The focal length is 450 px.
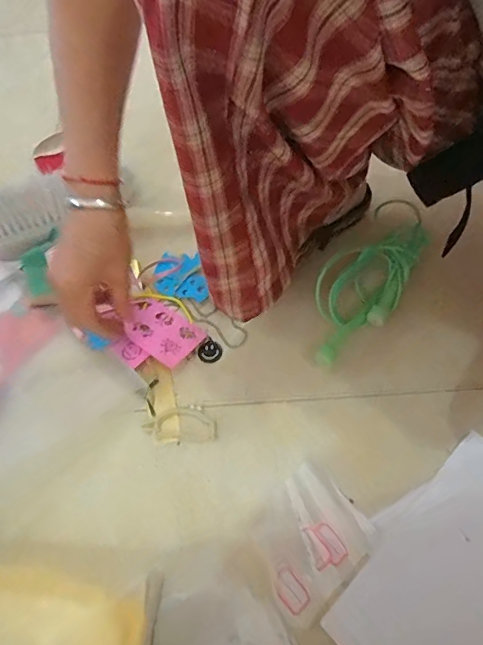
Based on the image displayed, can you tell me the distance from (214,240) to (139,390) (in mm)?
222

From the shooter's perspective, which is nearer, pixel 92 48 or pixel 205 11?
pixel 205 11

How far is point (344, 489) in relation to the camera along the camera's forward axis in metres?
0.418

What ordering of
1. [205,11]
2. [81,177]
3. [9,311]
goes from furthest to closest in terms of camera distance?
[9,311] → [81,177] → [205,11]

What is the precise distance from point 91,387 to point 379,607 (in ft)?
1.110

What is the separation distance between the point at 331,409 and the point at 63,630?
290 millimetres

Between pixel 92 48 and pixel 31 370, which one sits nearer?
pixel 92 48

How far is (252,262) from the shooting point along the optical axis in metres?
0.357

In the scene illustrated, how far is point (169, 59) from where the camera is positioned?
199 mm

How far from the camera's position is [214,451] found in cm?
44.4

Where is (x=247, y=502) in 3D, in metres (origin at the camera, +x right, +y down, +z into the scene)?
(0.006, 0.166, 0.417)

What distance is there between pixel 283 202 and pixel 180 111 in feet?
0.584

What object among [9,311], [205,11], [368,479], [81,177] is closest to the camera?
[205,11]

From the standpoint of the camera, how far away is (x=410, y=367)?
475 mm

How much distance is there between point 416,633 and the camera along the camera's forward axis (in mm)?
349

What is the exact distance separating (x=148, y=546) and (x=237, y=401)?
0.157 m

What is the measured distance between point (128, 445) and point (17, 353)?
0.586ft

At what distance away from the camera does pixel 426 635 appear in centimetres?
34.7

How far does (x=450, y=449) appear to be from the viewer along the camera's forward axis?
430 millimetres

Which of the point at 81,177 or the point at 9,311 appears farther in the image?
the point at 9,311

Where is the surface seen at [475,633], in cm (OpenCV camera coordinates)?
(17.8, 23.7, 34.4)

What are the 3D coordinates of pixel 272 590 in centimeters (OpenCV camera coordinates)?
(2.6, 22.2, 37.5)

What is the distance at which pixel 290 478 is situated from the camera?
0.426 m
